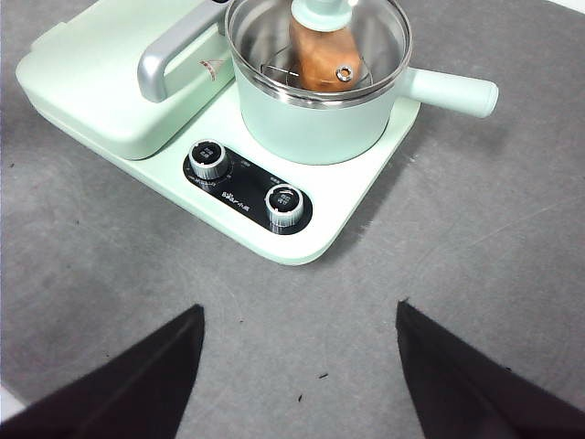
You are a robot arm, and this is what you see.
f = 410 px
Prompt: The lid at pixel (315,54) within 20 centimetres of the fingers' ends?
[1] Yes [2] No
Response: 2

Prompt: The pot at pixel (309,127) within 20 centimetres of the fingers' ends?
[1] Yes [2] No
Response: 2

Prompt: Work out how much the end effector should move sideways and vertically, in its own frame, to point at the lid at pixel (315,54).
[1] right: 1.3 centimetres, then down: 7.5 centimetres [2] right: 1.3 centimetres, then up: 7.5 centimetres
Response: 2

